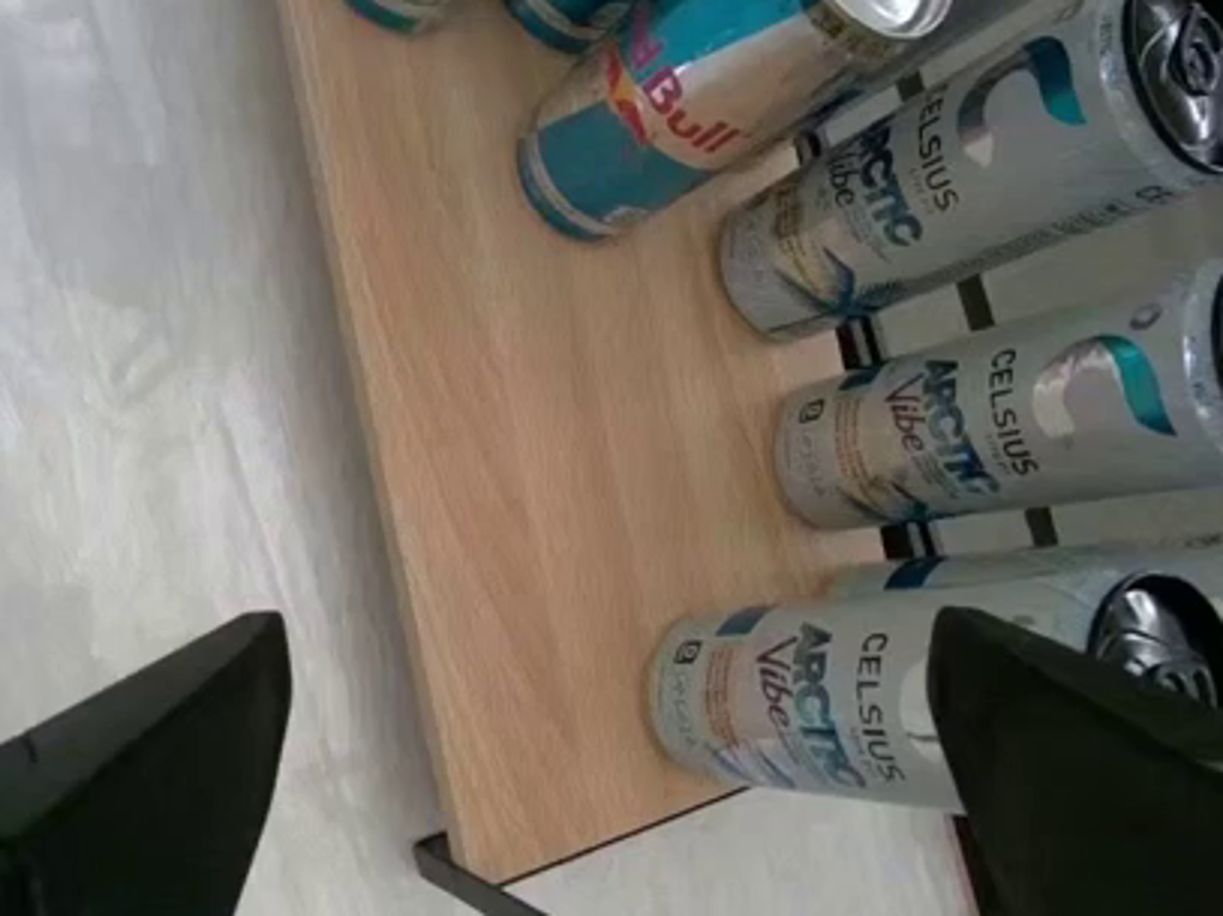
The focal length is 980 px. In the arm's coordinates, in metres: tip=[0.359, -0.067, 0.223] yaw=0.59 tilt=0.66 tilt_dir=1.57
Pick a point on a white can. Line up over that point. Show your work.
White can: pixel (1161, 391)
Where the gripper would land: (261, 678)
Offset right in the picture: about 0.180 m
Offset up in the picture: about 0.069 m
Picture right, in the arm's axes = (cos(yaw), sin(yaw)) = (cos(0.59), sin(0.59)) = (0.831, 0.556)
Picture up, in the arm's axes = (-sin(yaw), cos(yaw)) = (-0.556, 0.831)
Move = offset right * picture right + offset up * picture up = 0.180 * (0.831, 0.556) + 0.069 * (-0.556, 0.831) = (0.111, 0.157) m
Goal = tip + move = (0.359, -0.067) + (0.111, 0.157) = (0.470, 0.090) m
Length of the move = sqrt(0.111^2 + 0.157^2) = 0.192 m
Lined up to begin with (within 0.02 m)? 0.192 >= 0.02, so no
